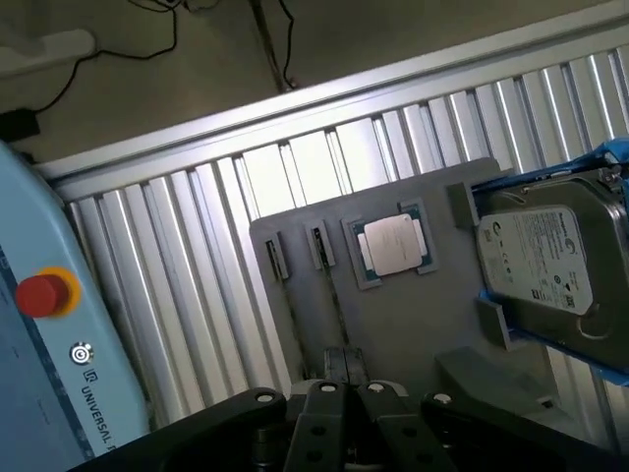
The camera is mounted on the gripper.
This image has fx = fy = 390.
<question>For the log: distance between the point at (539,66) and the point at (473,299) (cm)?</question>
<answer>19.9 centimeters.</answer>
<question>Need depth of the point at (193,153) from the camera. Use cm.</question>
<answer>32.0 centimeters.</answer>
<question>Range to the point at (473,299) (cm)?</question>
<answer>31.1 centimeters.</answer>
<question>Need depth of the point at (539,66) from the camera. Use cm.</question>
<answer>31.5 centimeters.</answer>
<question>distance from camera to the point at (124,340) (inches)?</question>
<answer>12.7 inches.</answer>
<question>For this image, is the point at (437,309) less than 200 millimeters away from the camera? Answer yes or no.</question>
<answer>No.</answer>
